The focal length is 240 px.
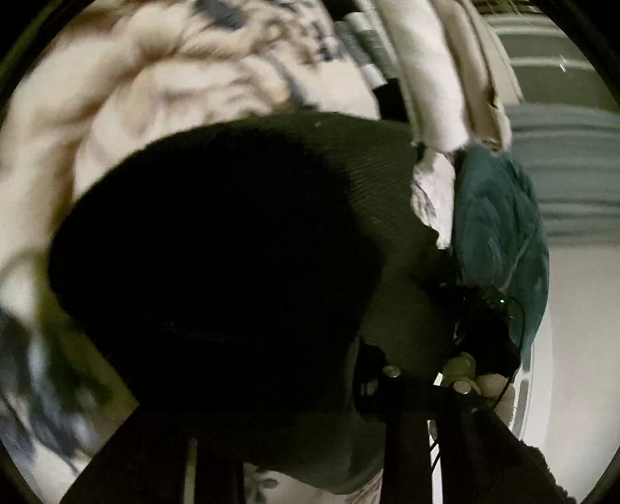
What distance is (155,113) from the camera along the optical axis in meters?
0.086

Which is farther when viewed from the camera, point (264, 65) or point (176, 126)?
point (264, 65)

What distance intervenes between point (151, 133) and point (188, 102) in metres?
0.031

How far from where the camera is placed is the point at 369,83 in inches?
8.88

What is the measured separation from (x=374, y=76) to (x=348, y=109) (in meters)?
0.063

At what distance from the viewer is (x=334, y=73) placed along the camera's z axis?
21.2 centimetres

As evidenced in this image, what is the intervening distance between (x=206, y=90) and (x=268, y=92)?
5.6 centimetres

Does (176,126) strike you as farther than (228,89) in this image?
No

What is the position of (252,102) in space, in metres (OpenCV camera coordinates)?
(-0.042, -0.113, 0.135)

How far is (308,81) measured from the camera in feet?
0.592

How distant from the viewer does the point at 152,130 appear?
8.7 cm

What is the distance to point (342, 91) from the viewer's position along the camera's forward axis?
0.734 feet

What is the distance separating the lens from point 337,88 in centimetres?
21.6

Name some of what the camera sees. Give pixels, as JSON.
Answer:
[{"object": "cream floral bedspread", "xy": [135, 97]}, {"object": "dark ribbed knit garment", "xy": [380, 163]}, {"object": "teal garment", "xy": [500, 216]}]

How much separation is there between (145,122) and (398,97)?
27.7 cm

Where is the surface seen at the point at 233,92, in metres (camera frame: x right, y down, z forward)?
(-0.053, -0.114, 0.122)

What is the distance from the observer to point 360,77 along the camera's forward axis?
0.731ft

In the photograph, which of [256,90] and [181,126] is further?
[256,90]
